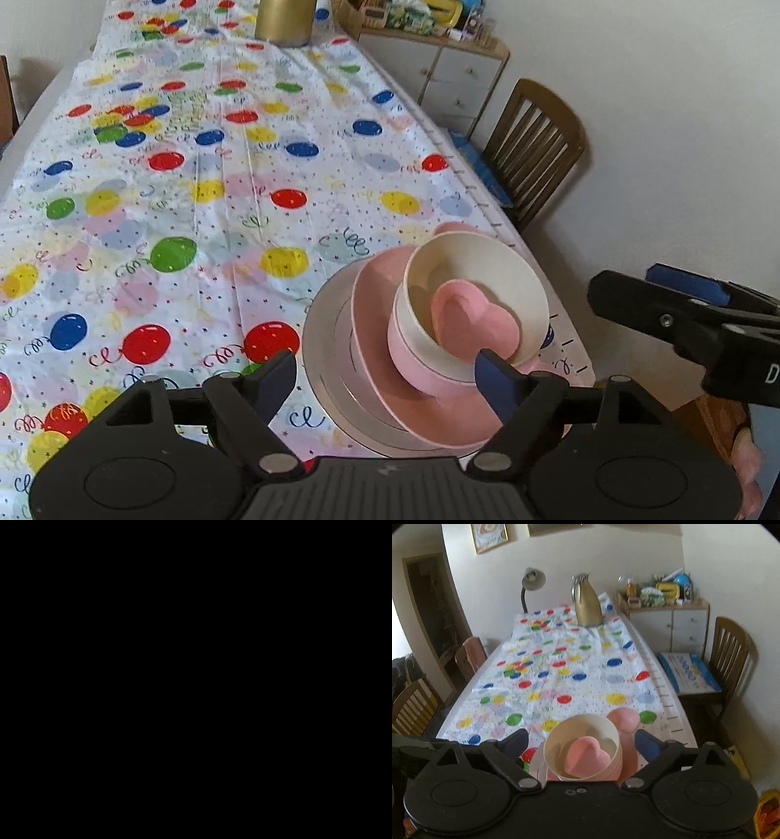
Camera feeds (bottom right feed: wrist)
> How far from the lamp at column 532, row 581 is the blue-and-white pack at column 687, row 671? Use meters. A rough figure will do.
approx 1.06 m
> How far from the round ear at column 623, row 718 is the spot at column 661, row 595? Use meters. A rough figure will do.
approx 0.98 m
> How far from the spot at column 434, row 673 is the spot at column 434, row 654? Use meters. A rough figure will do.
approx 0.27 m
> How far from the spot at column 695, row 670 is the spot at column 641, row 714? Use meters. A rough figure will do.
approx 0.78 m
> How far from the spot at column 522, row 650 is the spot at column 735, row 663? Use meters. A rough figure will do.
approx 1.14 m
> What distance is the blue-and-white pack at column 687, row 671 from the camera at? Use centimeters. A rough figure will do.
Estimated at 95 cm.
